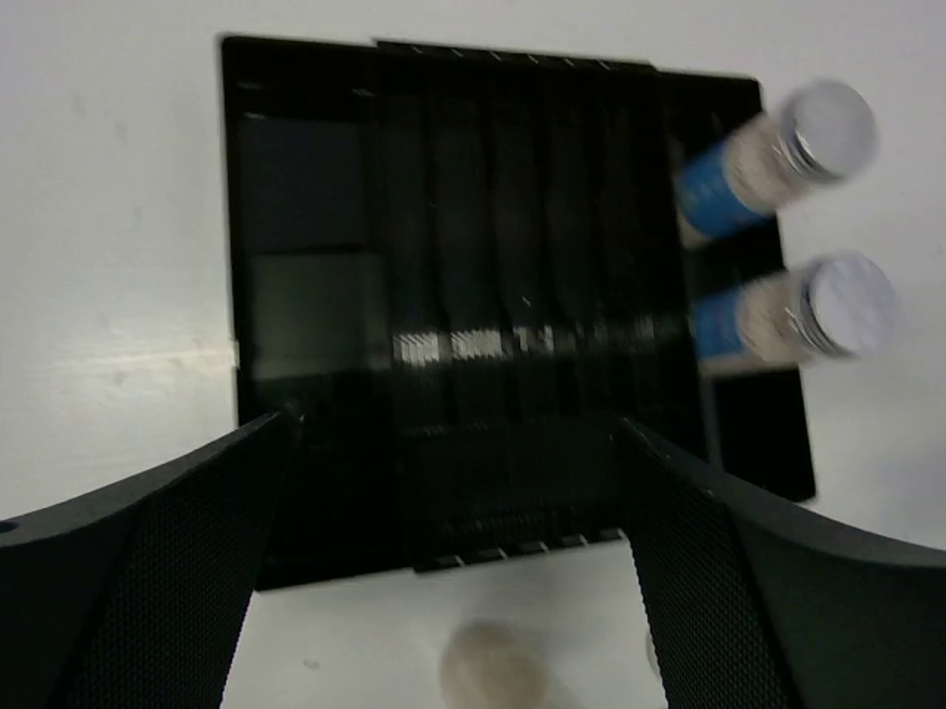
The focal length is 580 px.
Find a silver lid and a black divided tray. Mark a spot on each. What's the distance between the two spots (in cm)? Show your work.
Silver lid: pixel (829, 126), depth ≈ 31.7 cm
Black divided tray: pixel (464, 276), depth ≈ 40.3 cm
Offset across the image ≈ 21.6 cm
Depth offset = 40.3 − 31.7 = 8.6 cm
Straight-line distance = √(offset across the image² + depth offset²) = √(21.6² + 8.6²) = 23.2 cm
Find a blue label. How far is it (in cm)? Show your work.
Location: (711, 207)
Opposite edges: (693, 161), (733, 232)
Span in pixels = √((733 − 693)² + (232 − 161)²) = 81 px
True span ≈ 5.8 cm
Distance from the camera = focal length × true span / span in pixels = 580 × 5.8 / 81 = 41.5 cm
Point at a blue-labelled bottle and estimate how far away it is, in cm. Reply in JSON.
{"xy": [806, 146], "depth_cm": 31.3}
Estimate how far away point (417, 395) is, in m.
0.386
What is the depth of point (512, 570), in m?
0.398
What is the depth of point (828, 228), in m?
0.505
